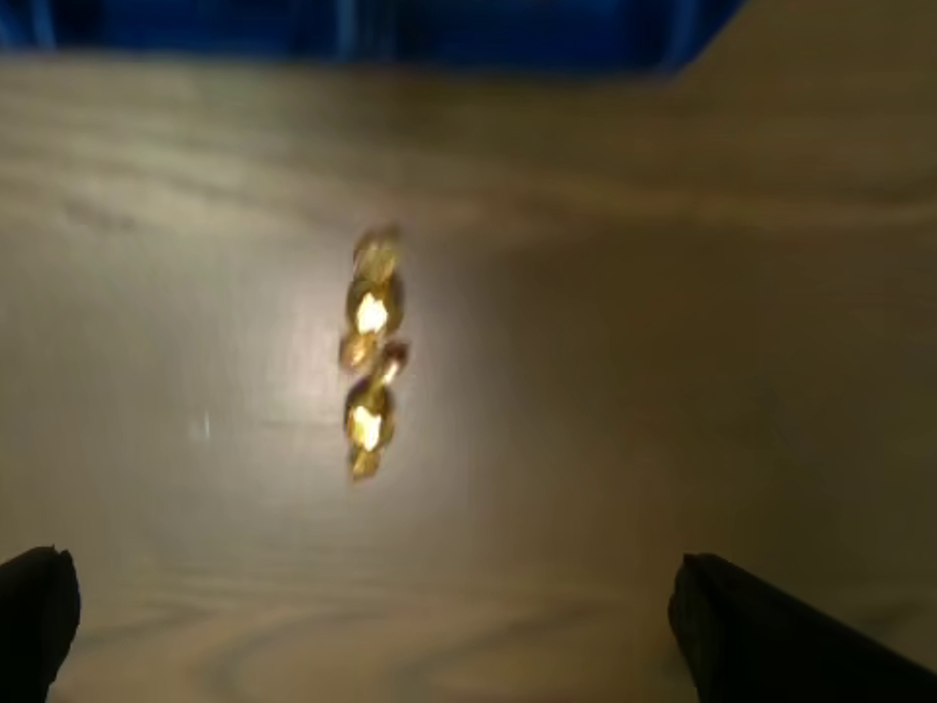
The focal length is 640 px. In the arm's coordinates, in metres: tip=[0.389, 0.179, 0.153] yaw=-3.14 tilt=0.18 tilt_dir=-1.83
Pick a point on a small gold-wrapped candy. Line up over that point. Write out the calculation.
Small gold-wrapped candy: pixel (373, 301)
Going straight down, the gripper lands at: (368, 307)
Error right in the image: about 0.002 m
Error up in the image: about 0.002 m
Image right, in the arm's axes = (cos(yaw), sin(yaw)) = (cos(-3.14), sin(-3.14)) = (-1.000, -0.002)
Image up, in the arm's axes = (-sin(yaw), cos(yaw)) = (0.002, -1.000)
Move = error right * image right + error up * image up = 0.002 * (-1.000, -0.002) + 0.002 * (0.002, -1.000) = (-0.002, -0.002) m
Goal = tip + move = (0.389, 0.179) + (-0.002, -0.002) = (0.387, 0.177) m
Distance to move = sqrt((-0.002)^2 + (-0.002)^2) = 0.003 m
Lined up before the move (within 0.02 m)? 0.003 < 0.02, so yes
